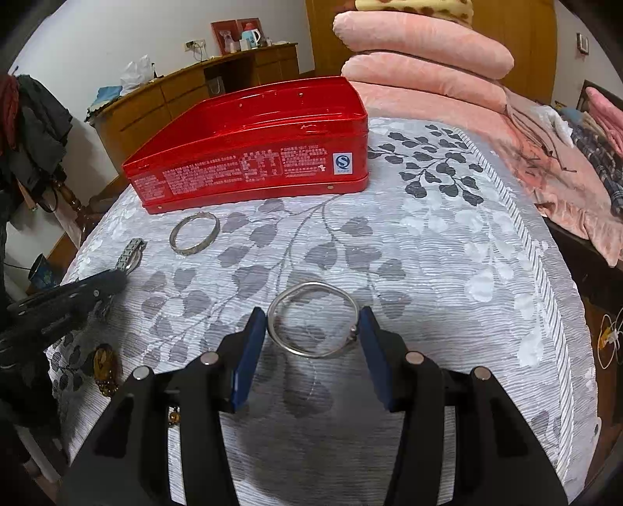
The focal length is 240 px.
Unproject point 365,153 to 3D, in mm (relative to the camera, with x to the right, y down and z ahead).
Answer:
(42, -81, 176)

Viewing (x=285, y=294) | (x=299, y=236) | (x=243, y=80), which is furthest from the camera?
(x=243, y=80)

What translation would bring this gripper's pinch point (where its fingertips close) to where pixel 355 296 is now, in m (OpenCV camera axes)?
(0.024, -0.012, 0.010)

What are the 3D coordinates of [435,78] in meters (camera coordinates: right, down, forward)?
(0.411, -0.593, 0.554)

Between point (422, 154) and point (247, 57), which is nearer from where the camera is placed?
point (422, 154)

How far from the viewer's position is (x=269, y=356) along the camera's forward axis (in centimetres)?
12.2

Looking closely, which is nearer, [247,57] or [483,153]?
[483,153]

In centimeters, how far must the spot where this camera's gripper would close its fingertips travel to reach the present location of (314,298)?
1.7

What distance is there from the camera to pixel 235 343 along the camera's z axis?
0.084 metres

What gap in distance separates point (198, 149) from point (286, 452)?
0.709 ft

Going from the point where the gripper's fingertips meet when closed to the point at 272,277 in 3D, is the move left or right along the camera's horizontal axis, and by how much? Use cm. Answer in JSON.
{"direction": "left", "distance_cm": 2.8}

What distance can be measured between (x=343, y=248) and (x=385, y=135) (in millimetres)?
202

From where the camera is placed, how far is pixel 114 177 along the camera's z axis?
1303mm

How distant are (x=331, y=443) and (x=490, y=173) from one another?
29.4cm

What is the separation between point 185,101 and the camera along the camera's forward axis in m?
1.215

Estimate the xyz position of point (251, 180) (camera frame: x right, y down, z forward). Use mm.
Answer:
(-52, -64, 193)

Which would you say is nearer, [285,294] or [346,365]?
[346,365]

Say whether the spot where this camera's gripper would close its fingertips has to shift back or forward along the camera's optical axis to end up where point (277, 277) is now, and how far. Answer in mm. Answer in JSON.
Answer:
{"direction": "forward", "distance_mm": 26}

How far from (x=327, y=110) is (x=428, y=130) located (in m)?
0.161

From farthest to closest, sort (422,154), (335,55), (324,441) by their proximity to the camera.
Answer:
1. (335,55)
2. (422,154)
3. (324,441)

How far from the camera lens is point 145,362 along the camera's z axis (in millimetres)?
120

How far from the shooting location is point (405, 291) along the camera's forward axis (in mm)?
137

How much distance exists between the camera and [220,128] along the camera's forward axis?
0.355 metres

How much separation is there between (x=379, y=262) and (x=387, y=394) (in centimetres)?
10.1

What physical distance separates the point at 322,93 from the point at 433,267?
31.6 centimetres

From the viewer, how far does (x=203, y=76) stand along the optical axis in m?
1.238

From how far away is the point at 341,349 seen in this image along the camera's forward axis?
0.120 m
